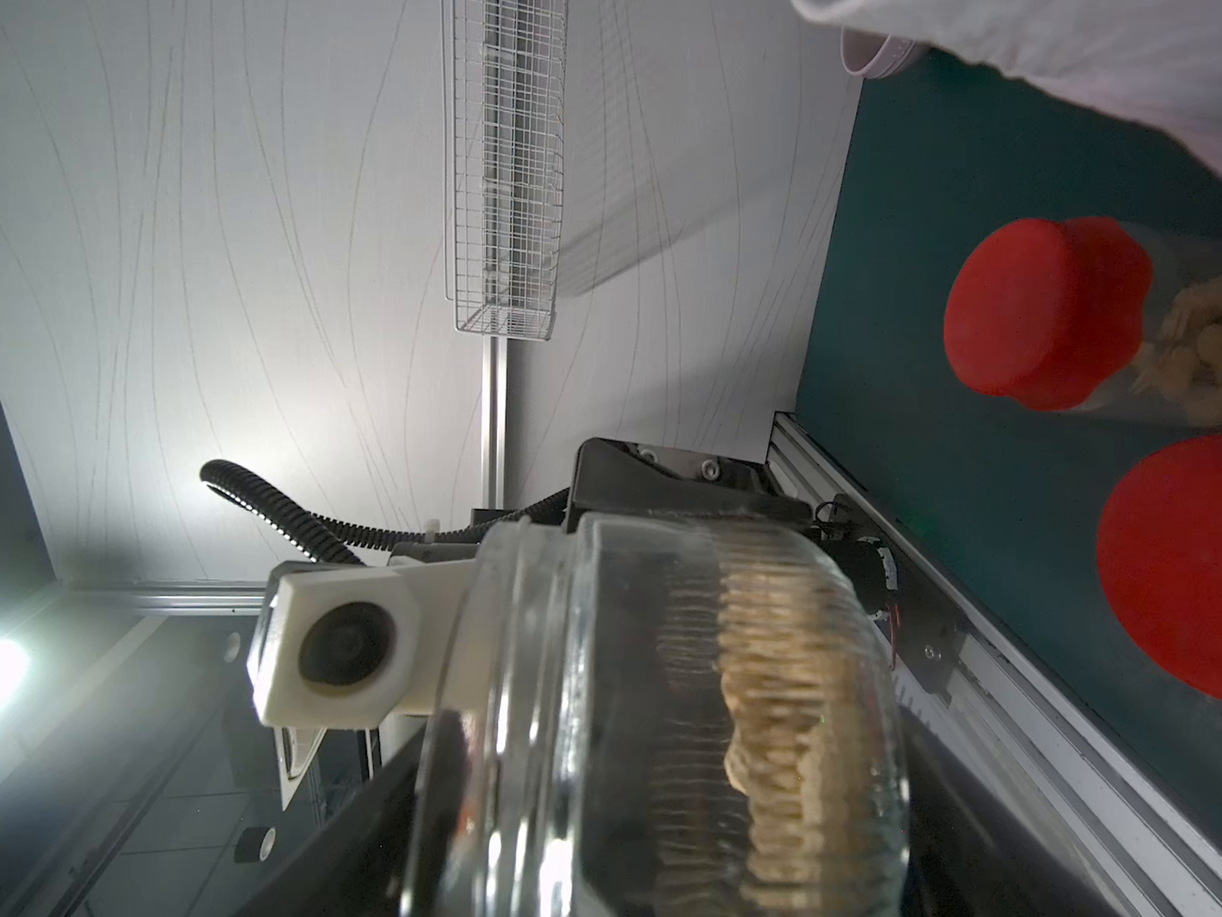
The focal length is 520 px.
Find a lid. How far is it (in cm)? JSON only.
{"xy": [1043, 316], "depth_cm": 19.2}
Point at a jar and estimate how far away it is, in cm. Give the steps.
Location: (1104, 316)
Opposite edges: (1133, 419), (1154, 229)
Span in pixels = sqrt((1154 - 1133)^2 + (419 - 229)^2) = 191 px
Physical span: about 7.0 cm
Distance = focal length * physical span / span in pixels = 520 * 7.0 / 191 = 19.1 cm
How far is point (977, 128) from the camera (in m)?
0.406
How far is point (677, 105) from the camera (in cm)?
61.6
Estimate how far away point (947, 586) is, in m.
0.394
